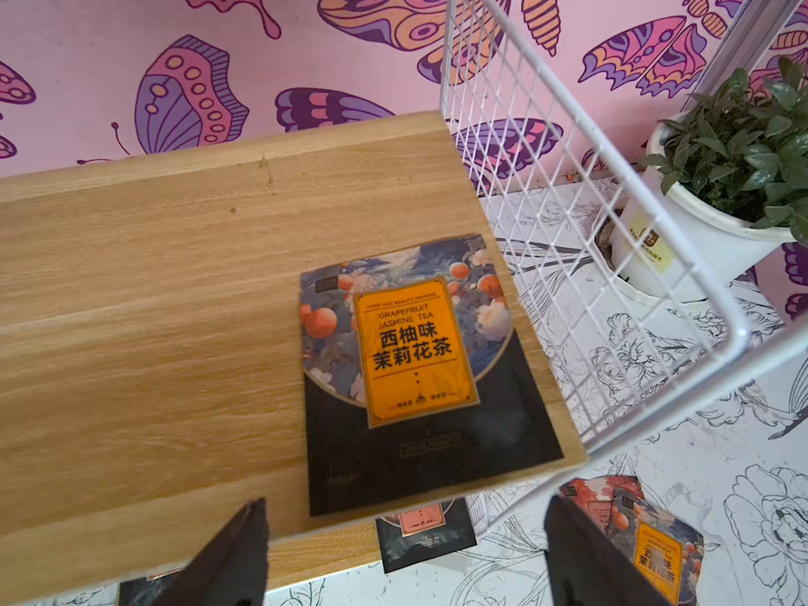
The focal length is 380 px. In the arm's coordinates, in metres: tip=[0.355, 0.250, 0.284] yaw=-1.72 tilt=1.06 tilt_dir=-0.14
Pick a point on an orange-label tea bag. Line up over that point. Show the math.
Orange-label tea bag: at (418, 377)
Where the gripper would land: (414, 565)
Error right in the picture ≈ 0.002 m
Error up in the picture ≈ 0.045 m
Picture right, in the arm's axes = (cos(yaw), sin(yaw)) = (cos(-1.72), sin(-1.72)) = (-0.149, -0.989)
Picture up, in the arm's axes = (-sin(yaw), cos(yaw)) = (0.989, -0.149)
Move = error right × picture right + error up × picture up = 0.002 × (-0.149, -0.989) + 0.045 × (0.989, -0.149) = (0.044, -0.009) m
Target = tip + move = (0.355, 0.250) + (0.044, -0.009) = (0.399, 0.241) m
Distance to move = √(0.044² + (-0.009)²) = 0.045 m
Lined up already (within 0.02 m)? 0.045 ≥ 0.02, so no
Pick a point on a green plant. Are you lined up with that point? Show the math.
Green plant: at (776, 153)
Where the gripper would land: (414, 565)
Error right in the picture ≈ 0.290 m
Error up in the picture ≈ 0.258 m
Picture right, in the arm's axes = (cos(yaw), sin(yaw)) = (cos(-1.72), sin(-1.72)) = (-0.149, -0.989)
Picture up, in the arm's axes = (-sin(yaw), cos(yaw)) = (0.989, -0.149)
Move = error right × picture right + error up × picture up = 0.290 × (-0.149, -0.989) + 0.258 × (0.989, -0.149) = (0.212, -0.325) m
Target = tip + move = (0.355, 0.250) + (0.212, -0.325) = (0.567, -0.075) m
Distance to move = √(0.212² + (-0.325)²) = 0.388 m
Lined up (within 0.02 m)? 0.388 ≥ 0.02, so no
